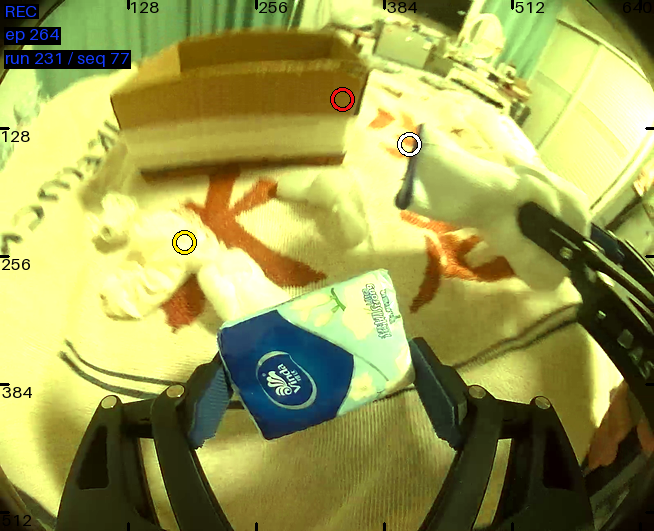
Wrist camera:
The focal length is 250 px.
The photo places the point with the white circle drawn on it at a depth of 29 cm.
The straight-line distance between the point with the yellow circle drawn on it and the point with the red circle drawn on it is 16 cm.
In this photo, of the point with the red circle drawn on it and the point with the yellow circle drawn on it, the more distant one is the point with the red circle drawn on it.
